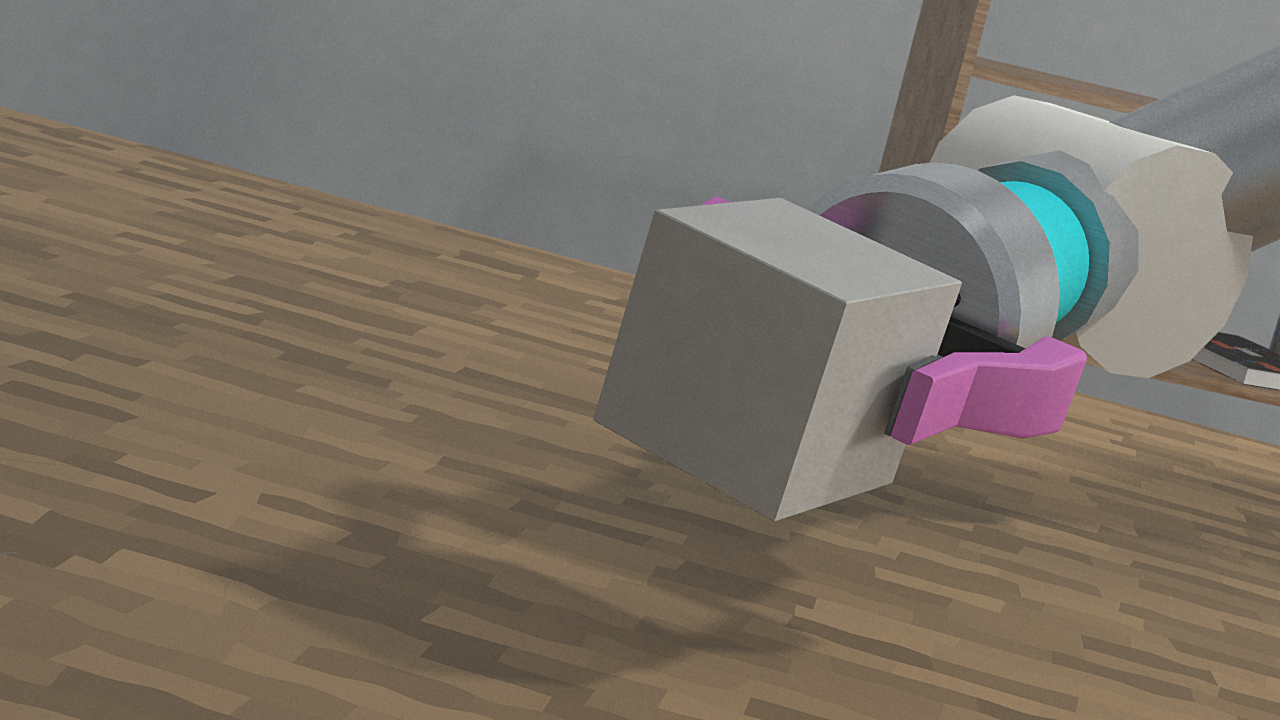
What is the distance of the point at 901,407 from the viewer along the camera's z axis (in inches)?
20.71

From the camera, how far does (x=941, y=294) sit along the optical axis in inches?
20.84

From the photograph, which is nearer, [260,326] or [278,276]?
[260,326]

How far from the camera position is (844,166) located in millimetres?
4152

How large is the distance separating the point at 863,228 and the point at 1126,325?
6.41 inches

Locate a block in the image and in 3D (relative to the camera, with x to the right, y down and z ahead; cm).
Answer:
(770, 352), at (3.1, -0.2, 50.4)

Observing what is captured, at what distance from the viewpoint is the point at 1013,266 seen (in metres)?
0.59

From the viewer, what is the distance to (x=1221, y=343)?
2.41 metres

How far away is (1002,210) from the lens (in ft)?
1.98

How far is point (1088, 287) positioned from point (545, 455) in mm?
186

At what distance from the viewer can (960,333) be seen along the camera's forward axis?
586 mm

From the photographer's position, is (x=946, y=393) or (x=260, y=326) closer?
(x=946, y=393)

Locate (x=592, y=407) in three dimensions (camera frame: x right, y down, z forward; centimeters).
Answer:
(-1.8, 1.8, 78.7)

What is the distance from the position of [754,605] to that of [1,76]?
3.67 meters

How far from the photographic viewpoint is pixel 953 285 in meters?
0.53

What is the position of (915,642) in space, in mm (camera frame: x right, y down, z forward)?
(78, 80, 604)

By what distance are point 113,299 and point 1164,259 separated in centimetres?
37.5

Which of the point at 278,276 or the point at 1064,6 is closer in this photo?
the point at 278,276
